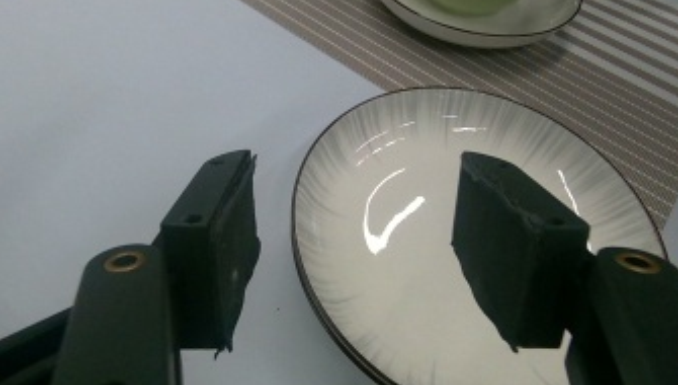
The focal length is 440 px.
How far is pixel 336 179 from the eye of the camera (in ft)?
0.785

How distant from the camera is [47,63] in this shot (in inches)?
11.81

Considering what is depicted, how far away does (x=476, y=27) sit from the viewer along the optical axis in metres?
0.356

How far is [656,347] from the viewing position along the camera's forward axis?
56 millimetres

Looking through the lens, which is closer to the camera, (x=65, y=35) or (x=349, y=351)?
(x=349, y=351)

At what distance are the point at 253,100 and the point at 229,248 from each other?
0.749 ft

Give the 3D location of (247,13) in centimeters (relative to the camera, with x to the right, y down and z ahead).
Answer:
(-7.4, -14.5, 35.2)

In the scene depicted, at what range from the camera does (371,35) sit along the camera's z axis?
0.350 m

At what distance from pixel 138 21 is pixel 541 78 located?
0.314m

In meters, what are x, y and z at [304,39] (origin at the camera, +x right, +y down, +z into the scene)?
(-0.027, -0.119, 0.341)

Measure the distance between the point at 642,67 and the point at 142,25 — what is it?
399 millimetres

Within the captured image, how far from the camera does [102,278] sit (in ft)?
0.226

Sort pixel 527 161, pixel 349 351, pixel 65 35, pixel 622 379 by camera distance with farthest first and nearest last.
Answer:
1. pixel 65 35
2. pixel 527 161
3. pixel 349 351
4. pixel 622 379

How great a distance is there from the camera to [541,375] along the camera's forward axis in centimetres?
19.9

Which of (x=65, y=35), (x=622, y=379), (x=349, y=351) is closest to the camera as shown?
(x=622, y=379)

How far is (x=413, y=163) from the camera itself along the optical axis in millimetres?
263

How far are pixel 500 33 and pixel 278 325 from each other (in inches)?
11.30

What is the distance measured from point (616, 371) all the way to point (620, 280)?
14 millimetres

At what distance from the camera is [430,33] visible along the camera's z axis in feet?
1.092

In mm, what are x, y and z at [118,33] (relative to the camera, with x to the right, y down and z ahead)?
(-166, -120, 324)

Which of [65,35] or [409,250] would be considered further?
[65,35]

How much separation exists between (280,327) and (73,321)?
0.162m

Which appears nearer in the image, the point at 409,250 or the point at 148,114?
the point at 409,250
